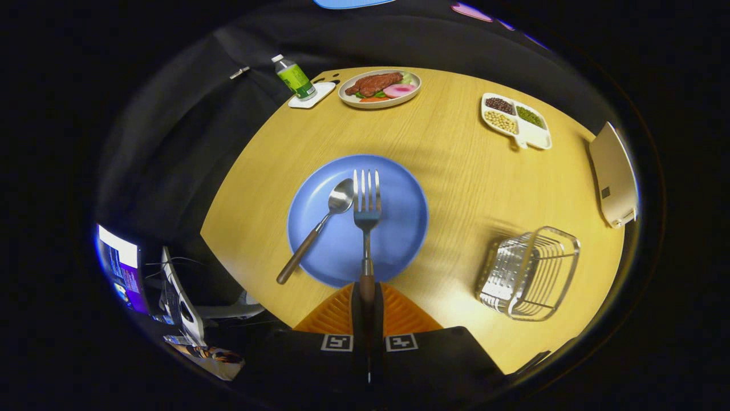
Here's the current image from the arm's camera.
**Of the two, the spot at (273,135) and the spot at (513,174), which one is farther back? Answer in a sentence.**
Of the spot at (273,135) and the spot at (513,174), the one sitting further away is the spot at (273,135).

